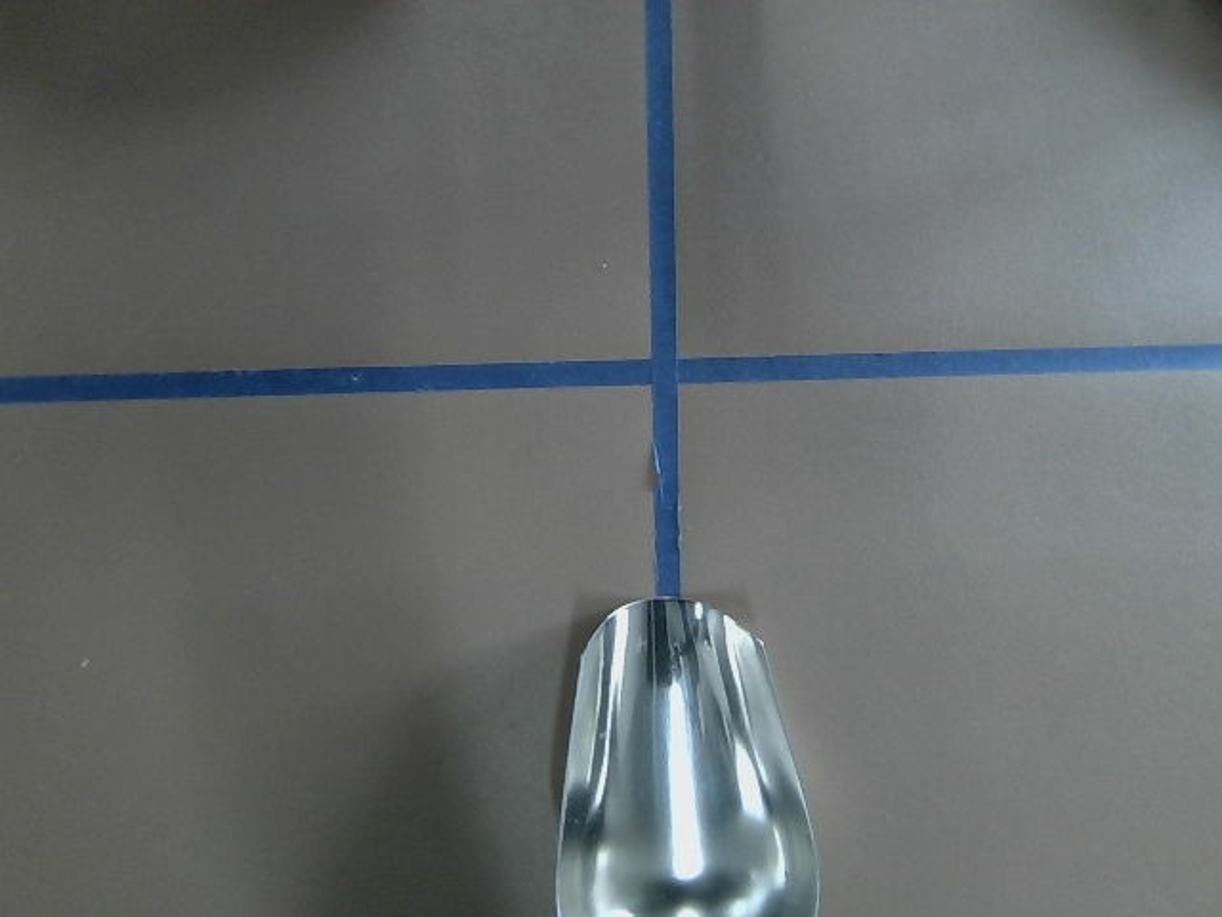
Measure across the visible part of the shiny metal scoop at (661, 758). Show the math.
Real span ≈ 8.6 cm
Edges: (568, 758), (791, 758)
Apparent span = 791 - 568 = 223 px
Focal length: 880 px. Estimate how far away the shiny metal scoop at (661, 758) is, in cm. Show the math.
Depth = focal length · real span / apparent span = 880 · 8.6 / 223 = 33.9 cm
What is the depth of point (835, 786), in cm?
36.2
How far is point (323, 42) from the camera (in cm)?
32.8
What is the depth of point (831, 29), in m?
0.341
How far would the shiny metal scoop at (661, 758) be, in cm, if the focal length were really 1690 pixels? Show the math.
Depth = focal length · real span / apparent span = 1690 · 8.6 / 223 = 65.2 cm
